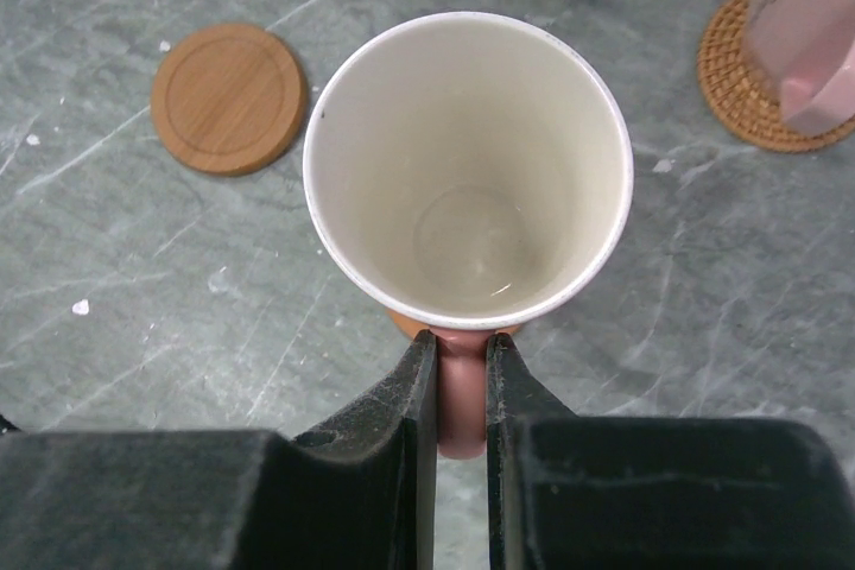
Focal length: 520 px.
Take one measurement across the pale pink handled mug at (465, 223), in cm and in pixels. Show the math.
Actual span ≈ 7.5 cm
Edges: (357, 285), (626, 132)
Span in pixels = √((626 − 357)² + (285 − 132)²) = 309 px
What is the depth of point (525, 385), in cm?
10.1
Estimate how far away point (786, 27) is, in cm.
21.9
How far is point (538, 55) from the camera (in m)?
0.136
